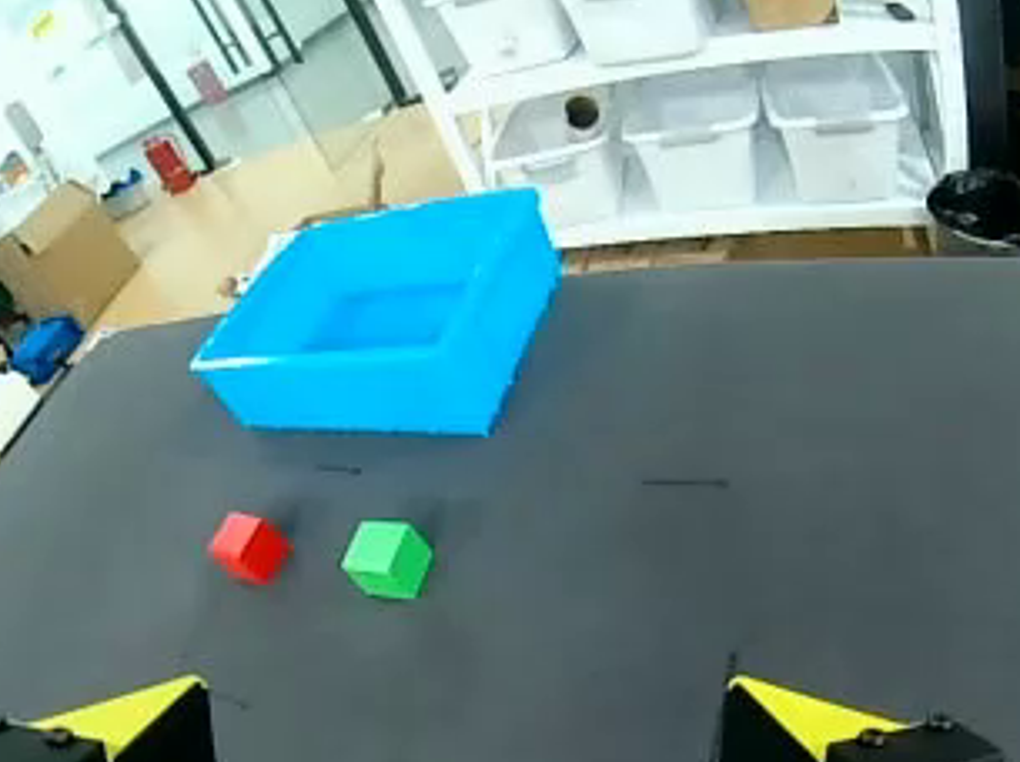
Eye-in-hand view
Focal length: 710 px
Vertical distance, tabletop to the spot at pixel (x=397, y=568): 20 mm
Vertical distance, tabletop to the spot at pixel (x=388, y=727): 0 mm
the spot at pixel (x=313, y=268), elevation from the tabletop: 39 mm
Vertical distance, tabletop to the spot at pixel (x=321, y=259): 41 mm
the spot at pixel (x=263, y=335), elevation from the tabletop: 38 mm
